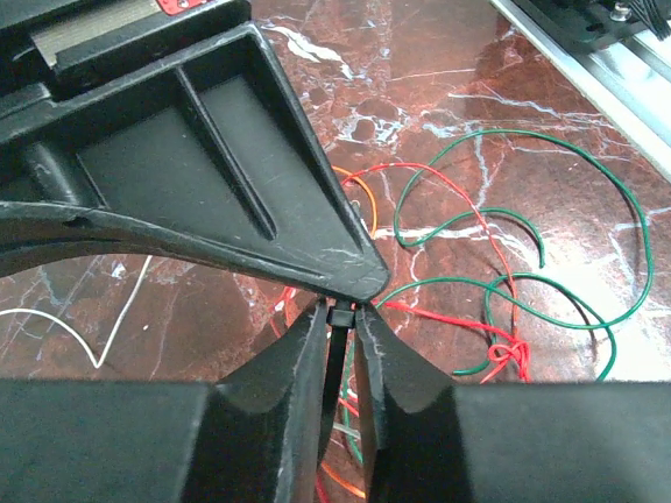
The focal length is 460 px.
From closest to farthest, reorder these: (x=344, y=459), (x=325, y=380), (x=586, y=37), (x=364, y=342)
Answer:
(x=364, y=342)
(x=325, y=380)
(x=344, y=459)
(x=586, y=37)

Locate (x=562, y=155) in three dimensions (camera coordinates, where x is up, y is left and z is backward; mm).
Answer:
(54, -128, -253)

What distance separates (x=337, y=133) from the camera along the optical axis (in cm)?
30.7

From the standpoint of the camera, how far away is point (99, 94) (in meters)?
0.106

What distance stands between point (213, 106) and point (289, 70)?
9.96 inches

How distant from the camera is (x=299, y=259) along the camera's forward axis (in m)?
0.124

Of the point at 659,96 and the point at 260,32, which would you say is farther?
the point at 659,96

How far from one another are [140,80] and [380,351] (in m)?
0.084

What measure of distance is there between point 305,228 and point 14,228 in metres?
0.070

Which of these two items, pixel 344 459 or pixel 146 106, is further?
pixel 344 459

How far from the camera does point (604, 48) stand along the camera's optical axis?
0.926 ft

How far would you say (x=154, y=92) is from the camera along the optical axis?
113mm

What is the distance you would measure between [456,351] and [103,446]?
20.0 cm

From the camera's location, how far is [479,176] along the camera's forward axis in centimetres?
26.1

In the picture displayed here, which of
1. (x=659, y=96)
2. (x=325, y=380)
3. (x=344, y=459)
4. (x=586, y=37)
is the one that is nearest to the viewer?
(x=325, y=380)

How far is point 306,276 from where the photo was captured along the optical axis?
123mm

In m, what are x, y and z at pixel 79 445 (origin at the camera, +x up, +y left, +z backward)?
(-0.014, 0.018, -0.032)

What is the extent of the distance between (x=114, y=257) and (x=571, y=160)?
0.945 feet

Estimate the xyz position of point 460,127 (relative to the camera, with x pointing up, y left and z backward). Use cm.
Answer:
(7.7, -7.8, -28.2)

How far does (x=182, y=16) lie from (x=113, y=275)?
0.229 metres

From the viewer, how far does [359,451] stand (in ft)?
0.667

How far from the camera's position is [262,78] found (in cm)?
12.4

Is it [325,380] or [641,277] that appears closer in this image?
[325,380]
